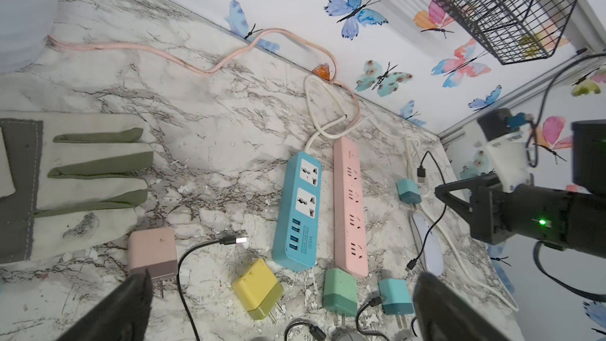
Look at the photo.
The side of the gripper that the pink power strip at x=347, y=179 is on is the right.
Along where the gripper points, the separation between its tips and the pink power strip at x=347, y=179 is 317 millimetres.
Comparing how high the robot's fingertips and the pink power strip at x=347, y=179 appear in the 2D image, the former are lower.
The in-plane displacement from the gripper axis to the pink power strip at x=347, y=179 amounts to 120 millimetres right and 190 millimetres down.
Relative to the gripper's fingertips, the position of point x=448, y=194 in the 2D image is higher.
